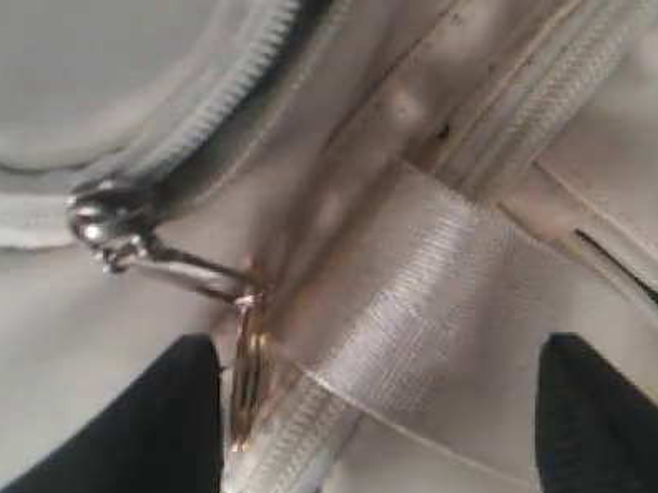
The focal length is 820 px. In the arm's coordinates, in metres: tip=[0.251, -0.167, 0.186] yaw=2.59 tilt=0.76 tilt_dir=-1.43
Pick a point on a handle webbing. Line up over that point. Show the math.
Handle webbing: pixel (419, 312)
Where the gripper would land: (432, 388)
Gap right in the image ≈ -0.001 m
Gap up in the image ≈ 0.013 m
Image right, in the arm's axes = (cos(yaw), sin(yaw)) = (cos(2.59), sin(2.59)) = (-0.852, 0.524)
Image up, in the arm's axes = (-sin(yaw), cos(yaw)) = (-0.524, -0.852)
Move = gap right × image right + gap up × image up = -0.001 × (-0.852, 0.524) + 0.013 × (-0.524, -0.852) = (-0.006, -0.012) m
New position = tip + move = (0.251, -0.167) + (-0.006, -0.012) = (0.245, -0.179) m
Length of the move = √((-0.006)² + (-0.012)²) = 0.013 m
Lined up before the move (within 0.02 m)? 0.013 < 0.02, so yes
